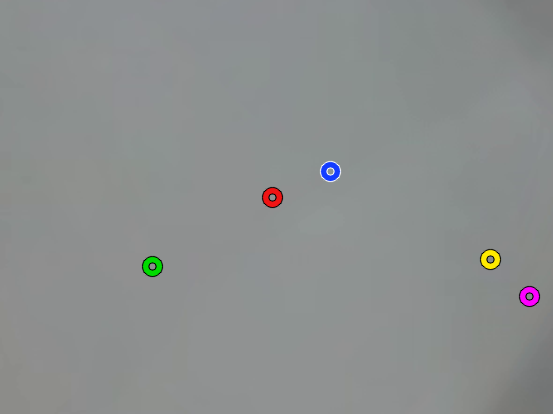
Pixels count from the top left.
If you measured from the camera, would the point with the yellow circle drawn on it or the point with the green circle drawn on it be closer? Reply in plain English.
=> Should be the point with the green circle drawn on it.
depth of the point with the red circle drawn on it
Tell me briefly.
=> Estimated at 27.8 centimeters.
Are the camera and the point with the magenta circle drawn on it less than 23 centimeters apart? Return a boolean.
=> false
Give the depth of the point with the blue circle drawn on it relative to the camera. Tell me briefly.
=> About 28.3 centimeters from the camera.
